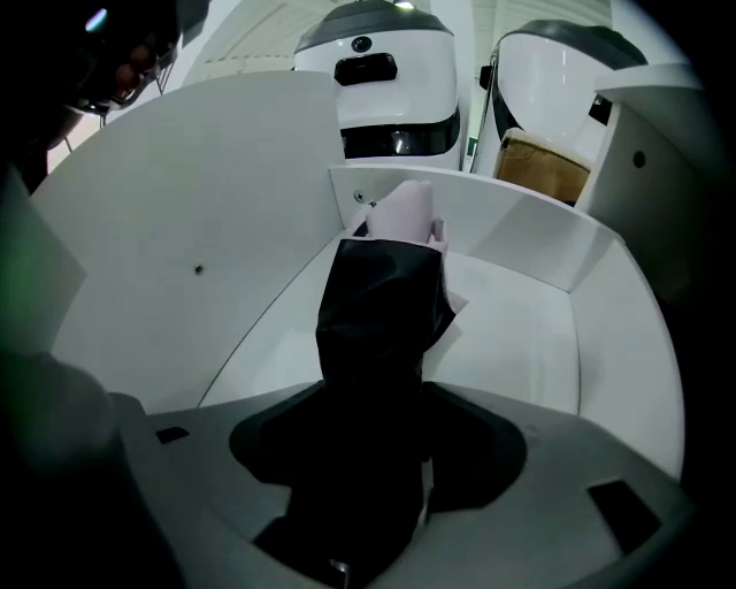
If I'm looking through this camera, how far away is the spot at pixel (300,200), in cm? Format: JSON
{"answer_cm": 16.0}

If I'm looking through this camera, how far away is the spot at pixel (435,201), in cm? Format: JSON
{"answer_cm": 16.0}

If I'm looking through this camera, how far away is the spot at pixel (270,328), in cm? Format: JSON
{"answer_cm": 15.1}

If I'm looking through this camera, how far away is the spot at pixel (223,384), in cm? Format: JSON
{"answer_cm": 12.0}

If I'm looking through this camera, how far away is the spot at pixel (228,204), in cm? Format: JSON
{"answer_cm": 10.2}

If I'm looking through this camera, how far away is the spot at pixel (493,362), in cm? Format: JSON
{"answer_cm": 12.4}

